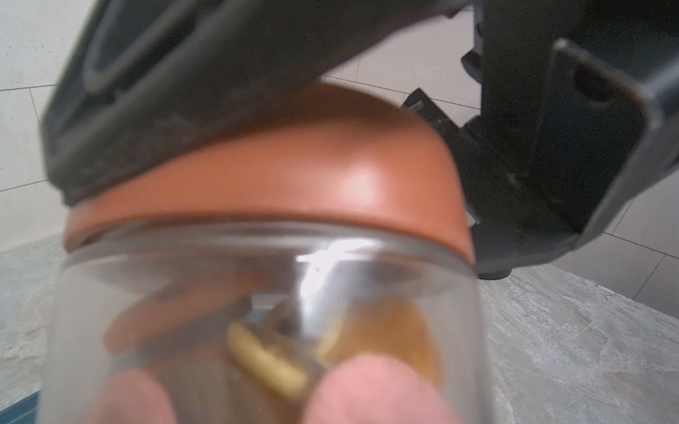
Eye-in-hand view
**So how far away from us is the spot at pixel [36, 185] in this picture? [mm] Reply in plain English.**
From the lens, the spot at pixel [36, 185] is about 444 mm away.

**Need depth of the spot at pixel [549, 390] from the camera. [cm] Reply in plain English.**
The camera sees the spot at pixel [549, 390] at a depth of 40 cm.

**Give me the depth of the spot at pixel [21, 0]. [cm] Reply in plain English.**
The distance between the lens and the spot at pixel [21, 0] is 38 cm.

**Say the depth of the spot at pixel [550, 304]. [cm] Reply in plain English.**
The spot at pixel [550, 304] appears at a camera distance of 53 cm.

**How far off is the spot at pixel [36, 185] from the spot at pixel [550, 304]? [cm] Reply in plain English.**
The spot at pixel [550, 304] and the spot at pixel [36, 185] sit about 72 cm from each other.

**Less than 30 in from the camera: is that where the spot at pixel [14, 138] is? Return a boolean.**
true

